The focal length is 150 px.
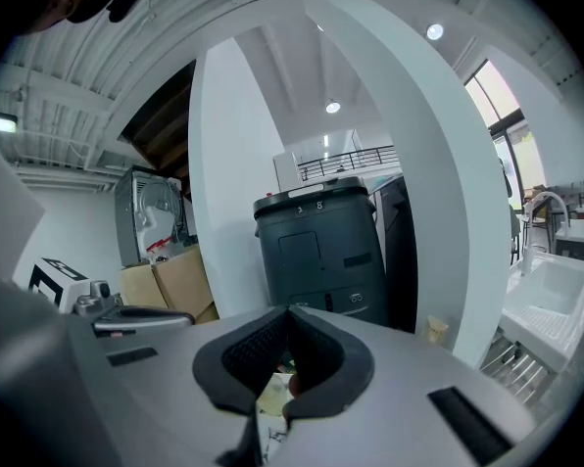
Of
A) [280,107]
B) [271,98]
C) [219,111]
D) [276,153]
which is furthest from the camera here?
[280,107]

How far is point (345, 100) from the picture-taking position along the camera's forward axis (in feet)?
12.59

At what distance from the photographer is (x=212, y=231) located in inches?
22.75

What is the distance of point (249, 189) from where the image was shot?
3.253 feet

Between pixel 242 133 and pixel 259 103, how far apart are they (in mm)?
1245

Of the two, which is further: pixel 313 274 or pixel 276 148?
pixel 276 148

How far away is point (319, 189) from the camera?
0.50m

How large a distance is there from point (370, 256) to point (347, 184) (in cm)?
30.0

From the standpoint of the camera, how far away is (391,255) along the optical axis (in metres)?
0.83

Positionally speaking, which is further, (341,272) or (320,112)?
(320,112)

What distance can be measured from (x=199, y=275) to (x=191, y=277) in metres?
0.04

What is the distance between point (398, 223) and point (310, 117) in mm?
5502

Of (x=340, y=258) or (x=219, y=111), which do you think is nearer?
(x=340, y=258)

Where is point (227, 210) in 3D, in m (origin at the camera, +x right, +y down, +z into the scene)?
(-0.325, -0.114, 0.707)

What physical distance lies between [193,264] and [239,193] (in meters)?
0.49

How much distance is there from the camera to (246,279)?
761 millimetres

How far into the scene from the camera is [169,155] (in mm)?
1442

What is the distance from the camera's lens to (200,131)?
55.9cm

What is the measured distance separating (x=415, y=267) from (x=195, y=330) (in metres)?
0.91

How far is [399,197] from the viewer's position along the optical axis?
660 millimetres

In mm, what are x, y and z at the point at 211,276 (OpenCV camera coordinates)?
(-359, 193, 595)

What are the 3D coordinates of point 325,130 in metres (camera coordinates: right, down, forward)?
(1.247, -3.754, 4.687)

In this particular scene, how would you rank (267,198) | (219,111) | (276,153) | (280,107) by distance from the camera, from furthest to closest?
(280,107) → (276,153) → (219,111) → (267,198)
